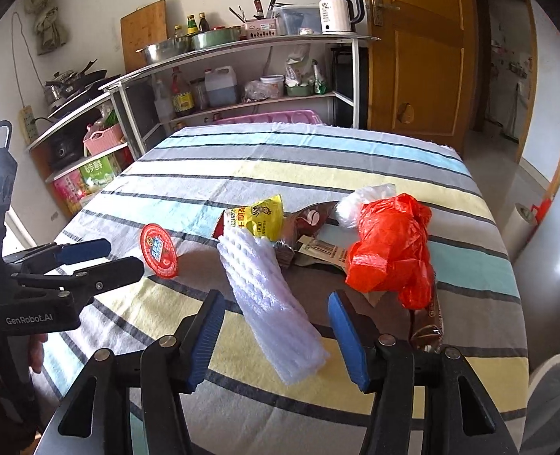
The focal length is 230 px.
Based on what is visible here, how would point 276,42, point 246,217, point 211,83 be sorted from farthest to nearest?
point 211,83 > point 276,42 > point 246,217

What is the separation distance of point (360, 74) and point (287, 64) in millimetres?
366

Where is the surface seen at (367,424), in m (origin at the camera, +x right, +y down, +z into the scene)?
(0.050, 0.109, 0.089)

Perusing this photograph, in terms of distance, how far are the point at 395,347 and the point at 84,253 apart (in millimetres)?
242

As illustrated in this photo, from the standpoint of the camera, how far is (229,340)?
0.454ft

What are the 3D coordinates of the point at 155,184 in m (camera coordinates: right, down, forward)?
(-0.181, -0.065, 0.305)

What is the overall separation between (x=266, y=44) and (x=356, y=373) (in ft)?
3.570

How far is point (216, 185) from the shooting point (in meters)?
0.278

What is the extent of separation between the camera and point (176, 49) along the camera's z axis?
766mm

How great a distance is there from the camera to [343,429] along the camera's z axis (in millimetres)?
89

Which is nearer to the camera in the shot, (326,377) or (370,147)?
(326,377)

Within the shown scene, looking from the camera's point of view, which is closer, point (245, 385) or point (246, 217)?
point (245, 385)

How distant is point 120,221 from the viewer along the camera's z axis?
24.9 centimetres

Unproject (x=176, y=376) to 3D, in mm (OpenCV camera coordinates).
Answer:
(-33, 47, 58)

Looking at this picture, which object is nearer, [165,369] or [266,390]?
[165,369]

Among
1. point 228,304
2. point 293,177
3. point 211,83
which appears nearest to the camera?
point 228,304

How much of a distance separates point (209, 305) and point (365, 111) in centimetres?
125.7

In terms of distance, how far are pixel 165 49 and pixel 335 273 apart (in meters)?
1.170

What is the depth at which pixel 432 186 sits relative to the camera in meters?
0.239

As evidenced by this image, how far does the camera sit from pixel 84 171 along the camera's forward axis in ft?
3.005

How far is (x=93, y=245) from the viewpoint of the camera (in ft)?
0.557

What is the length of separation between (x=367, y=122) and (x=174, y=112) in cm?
103.6

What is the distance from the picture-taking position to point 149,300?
16.4cm
